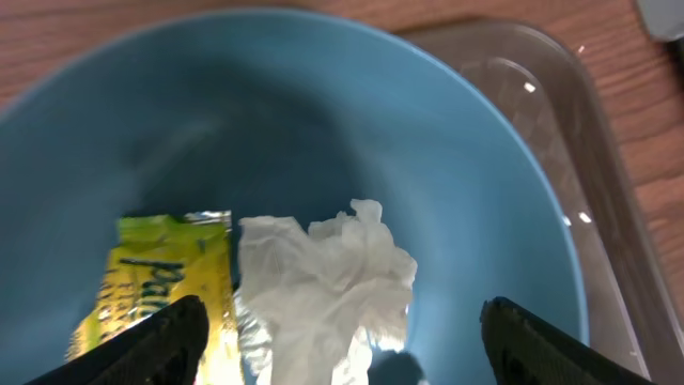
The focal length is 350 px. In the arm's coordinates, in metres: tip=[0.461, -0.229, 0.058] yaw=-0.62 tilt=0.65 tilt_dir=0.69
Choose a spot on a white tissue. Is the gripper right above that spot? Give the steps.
White tissue: pixel (328, 277)
Going straight down, the gripper lands at: (326, 301)
Offset right in the picture: about 0.001 m
Offset up in the picture: about 0.008 m
Picture right, in the arm's axes = (cos(yaw), sin(yaw)) = (cos(-0.62), sin(-0.62)) = (0.814, -0.581)
Picture up, in the arm's axes = (-sin(yaw), cos(yaw)) = (0.581, 0.814)
Move = offset right * picture right + offset up * picture up = 0.001 * (0.814, -0.581) + 0.008 * (0.581, 0.814) = (0.005, 0.006) m
Goal = tip + move = (0.461, -0.229) + (0.005, 0.006) = (0.466, -0.223) m
Distance to move = sqrt(0.005^2 + 0.006^2) = 0.008 m
Lined up (within 0.02 m)? 0.008 < 0.02, so yes
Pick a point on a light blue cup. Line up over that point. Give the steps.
Light blue cup: pixel (264, 111)
Going straight down, the gripper lands at: (326, 301)
Offset right in the picture: about -0.026 m
Offset up in the picture: about 0.076 m
Picture right, in the arm's axes = (cos(yaw), sin(yaw)) = (cos(-0.62), sin(-0.62)) = (0.814, -0.581)
Picture up, in the arm's axes = (-sin(yaw), cos(yaw)) = (0.581, 0.814)
Move = offset right * picture right + offset up * picture up = -0.026 * (0.814, -0.581) + 0.076 * (0.581, 0.814) = (0.023, 0.077) m
Goal = tip + move = (0.461, -0.229) + (0.023, 0.077) = (0.484, -0.152) m
Distance to move = sqrt(0.023^2 + 0.077^2) = 0.080 m
Already lined up (within 0.02 m)? 0.080 >= 0.02, so no
